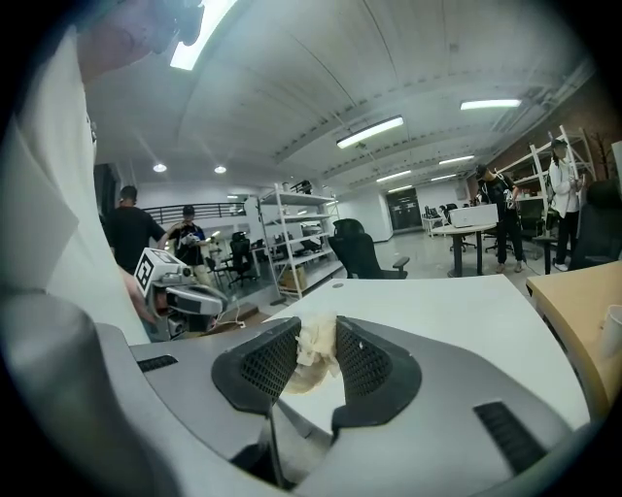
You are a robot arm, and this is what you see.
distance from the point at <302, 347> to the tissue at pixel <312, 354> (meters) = 0.010
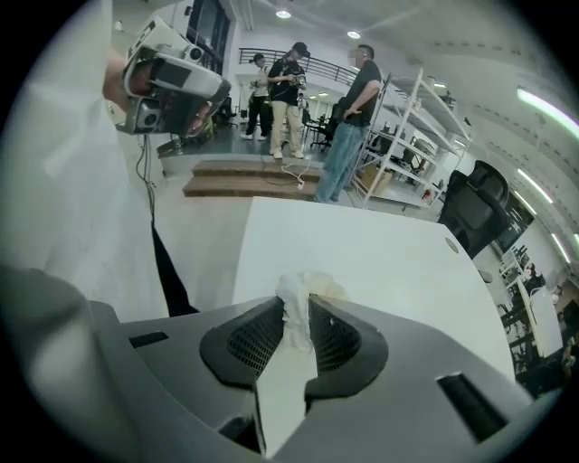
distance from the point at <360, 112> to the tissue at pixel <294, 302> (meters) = 1.325
